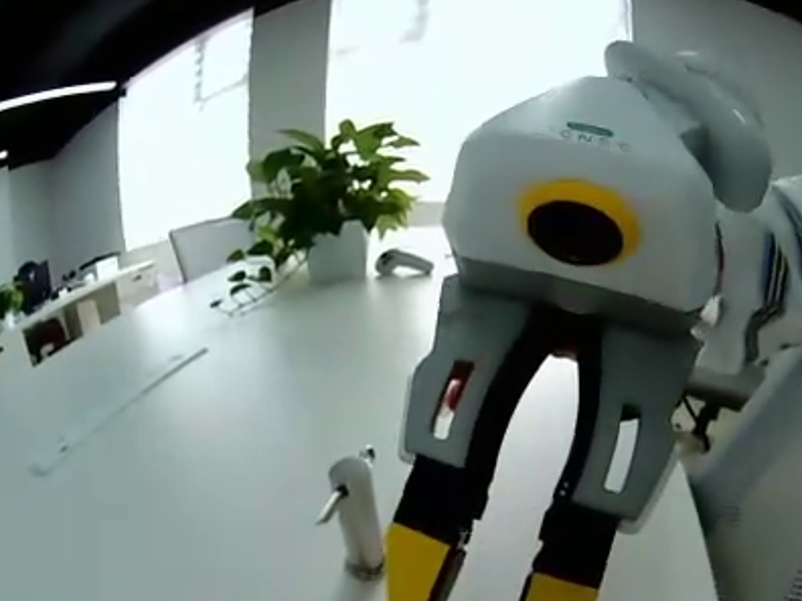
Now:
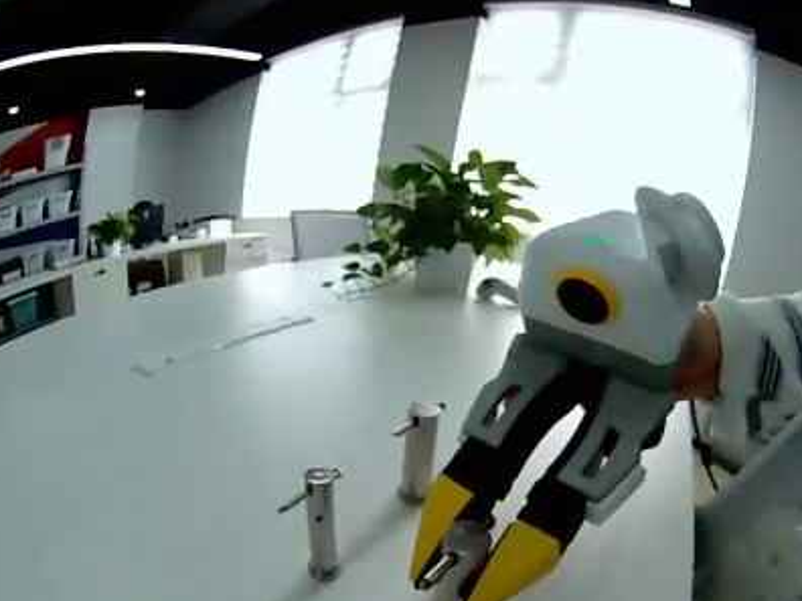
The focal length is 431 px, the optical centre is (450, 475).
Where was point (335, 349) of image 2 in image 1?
[235, 381]
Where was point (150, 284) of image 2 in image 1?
[53, 345]
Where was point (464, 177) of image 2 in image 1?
[339, 150]
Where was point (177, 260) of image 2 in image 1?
[72, 312]
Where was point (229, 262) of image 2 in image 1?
[123, 299]
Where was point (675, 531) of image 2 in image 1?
[677, 515]
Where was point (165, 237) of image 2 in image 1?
[55, 294]
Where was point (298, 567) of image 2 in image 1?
out of view
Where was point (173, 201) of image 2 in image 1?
[55, 255]
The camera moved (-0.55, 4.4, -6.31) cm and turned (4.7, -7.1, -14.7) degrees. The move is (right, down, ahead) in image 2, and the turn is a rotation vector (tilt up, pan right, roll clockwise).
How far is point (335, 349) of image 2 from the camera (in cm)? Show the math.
Match in image 1: (235, 381)
Lens distortion: too large to triangulate
Depth by eye ≈ 51.7 cm
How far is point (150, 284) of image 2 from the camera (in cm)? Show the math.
Match in image 1: (53, 345)
Lens distortion: too large to triangulate
Depth by eye ≈ 302.6 cm
